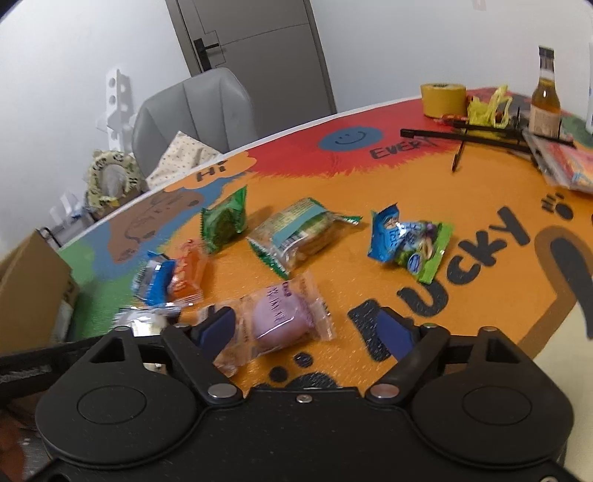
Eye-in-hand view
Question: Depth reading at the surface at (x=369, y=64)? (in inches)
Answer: 46

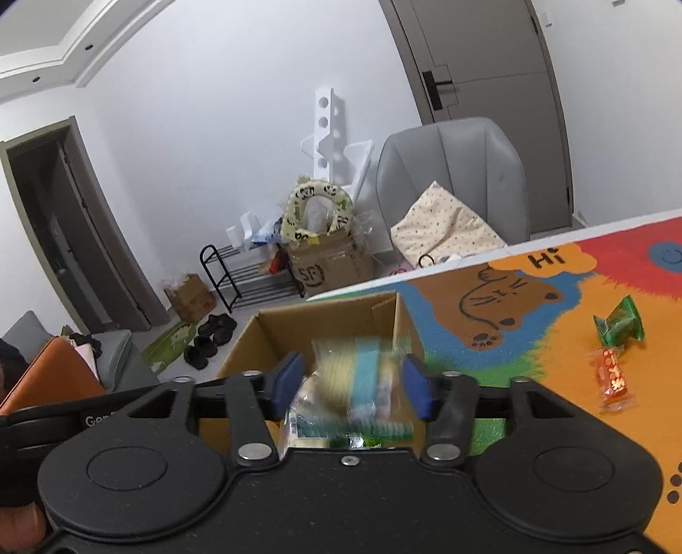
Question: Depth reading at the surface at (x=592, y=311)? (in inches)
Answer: 11

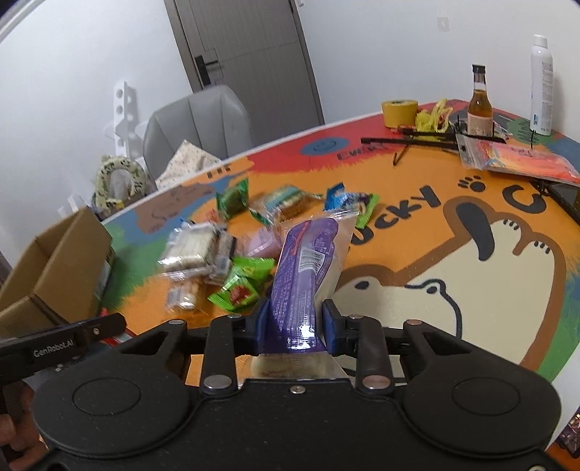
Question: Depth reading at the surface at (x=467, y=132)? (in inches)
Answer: 16

